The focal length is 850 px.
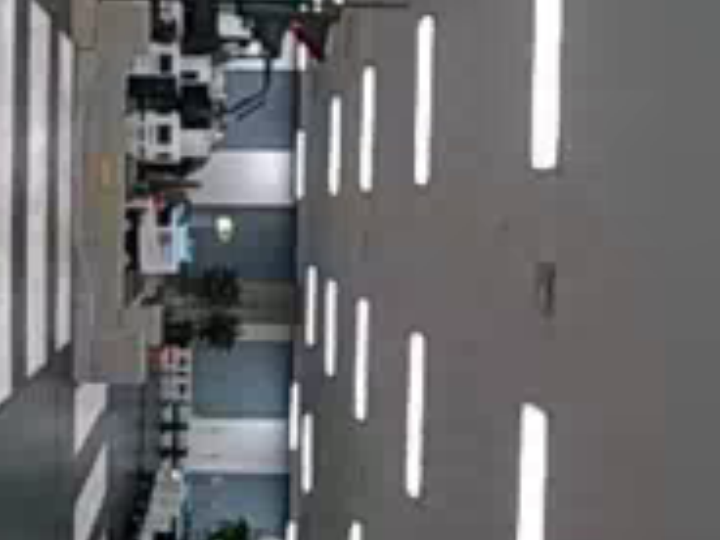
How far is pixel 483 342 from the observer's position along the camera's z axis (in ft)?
17.158

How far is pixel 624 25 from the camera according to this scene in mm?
3570

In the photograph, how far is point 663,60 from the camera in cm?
326.3

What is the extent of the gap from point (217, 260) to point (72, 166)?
286.10 inches

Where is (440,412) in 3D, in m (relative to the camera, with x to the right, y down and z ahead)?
(0.505, 0.974, 6.078)

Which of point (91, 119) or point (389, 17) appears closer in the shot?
point (91, 119)

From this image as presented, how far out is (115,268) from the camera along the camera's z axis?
6.885 meters

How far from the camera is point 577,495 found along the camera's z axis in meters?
3.937

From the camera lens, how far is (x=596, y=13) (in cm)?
379.9

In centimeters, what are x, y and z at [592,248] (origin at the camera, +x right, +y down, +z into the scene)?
(93.8, -9.5, 382.6)

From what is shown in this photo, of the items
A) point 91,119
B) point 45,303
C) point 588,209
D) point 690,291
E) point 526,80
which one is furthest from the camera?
point 91,119

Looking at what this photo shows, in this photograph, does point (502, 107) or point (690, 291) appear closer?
point (690, 291)

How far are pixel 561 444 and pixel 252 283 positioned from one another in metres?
9.634

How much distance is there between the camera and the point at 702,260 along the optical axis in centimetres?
301.8

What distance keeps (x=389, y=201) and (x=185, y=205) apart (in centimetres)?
320.7

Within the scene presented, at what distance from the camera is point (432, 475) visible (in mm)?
6267

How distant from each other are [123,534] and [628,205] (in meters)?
7.940

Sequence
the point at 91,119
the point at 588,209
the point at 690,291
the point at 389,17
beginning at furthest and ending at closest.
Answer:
the point at 389,17 → the point at 91,119 → the point at 588,209 → the point at 690,291

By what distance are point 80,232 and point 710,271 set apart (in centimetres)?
482.9

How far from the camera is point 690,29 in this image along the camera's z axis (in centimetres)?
310.1

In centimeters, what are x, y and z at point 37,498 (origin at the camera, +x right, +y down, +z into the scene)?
(-199.6, 143.4, 502.8)

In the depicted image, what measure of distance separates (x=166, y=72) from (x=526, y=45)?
17.068 feet

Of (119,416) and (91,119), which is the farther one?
(119,416)
